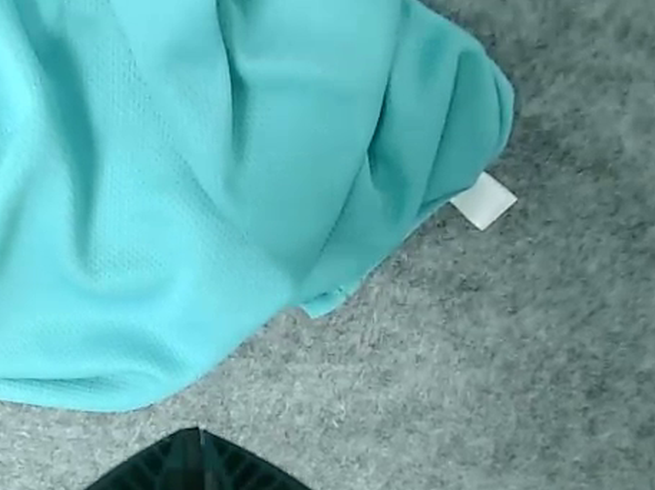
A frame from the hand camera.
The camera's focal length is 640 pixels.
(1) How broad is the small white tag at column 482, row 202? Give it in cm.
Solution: about 1.3 cm
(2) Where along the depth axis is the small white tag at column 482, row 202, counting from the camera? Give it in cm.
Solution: about 17.7 cm
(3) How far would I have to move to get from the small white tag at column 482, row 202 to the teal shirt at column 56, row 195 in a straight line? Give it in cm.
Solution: about 11.3 cm
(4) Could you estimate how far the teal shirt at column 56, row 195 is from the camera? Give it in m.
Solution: about 0.158 m
